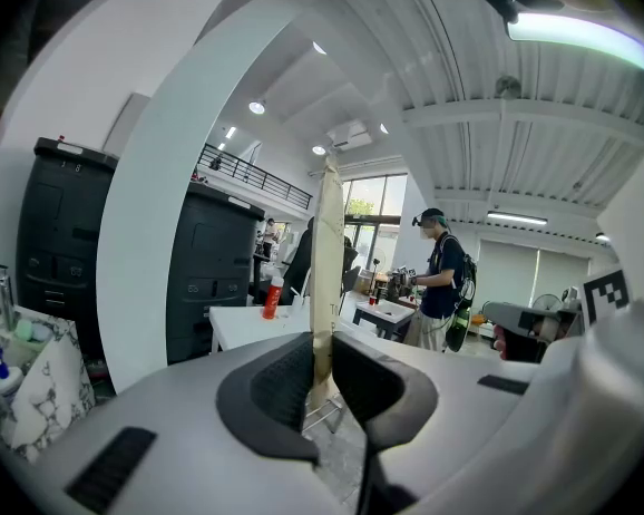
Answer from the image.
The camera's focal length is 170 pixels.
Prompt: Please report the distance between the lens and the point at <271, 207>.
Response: about 19.0 ft

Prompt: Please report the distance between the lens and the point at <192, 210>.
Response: about 2.0 ft

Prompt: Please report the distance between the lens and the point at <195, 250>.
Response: about 2.2 ft

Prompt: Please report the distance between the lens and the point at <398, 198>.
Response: about 16.2 ft

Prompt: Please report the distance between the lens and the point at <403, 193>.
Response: about 15.8 ft

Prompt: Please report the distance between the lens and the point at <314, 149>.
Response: about 17.5 ft

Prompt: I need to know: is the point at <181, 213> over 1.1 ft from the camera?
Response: yes

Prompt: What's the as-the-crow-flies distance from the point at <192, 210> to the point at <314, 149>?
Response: about 19.5 ft

